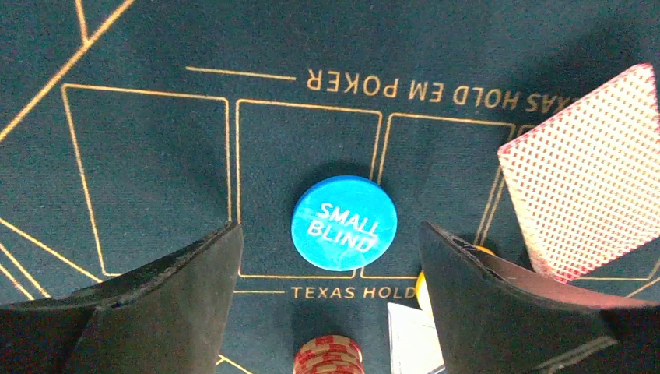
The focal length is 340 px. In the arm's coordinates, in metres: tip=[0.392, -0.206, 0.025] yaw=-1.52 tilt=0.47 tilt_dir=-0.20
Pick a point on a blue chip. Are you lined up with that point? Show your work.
Blue chip: at (345, 212)
Spot straight below the gripper: (325, 221)
Gap right in the picture ≈ 0.009 m
Gap up in the picture ≈ 0.005 m
Picture right, in the arm's axes = (cos(yaw), sin(yaw)) = (cos(-1.52), sin(-1.52)) = (0.051, -0.999)
Picture up, in the arm's axes = (-sin(yaw), cos(yaw)) = (0.999, 0.051)
Move = gap right × picture right + gap up × picture up = 0.009 × (0.051, -0.999) + 0.005 × (0.999, 0.051) = (0.005, -0.009) m
New position = tip + move = (0.392, -0.206) + (0.005, -0.009) = (0.397, -0.215) m
Length of the move = √(0.005² + (-0.009)²) = 0.010 m
Lined up (within 0.02 m)? 0.010 < 0.02, so yes
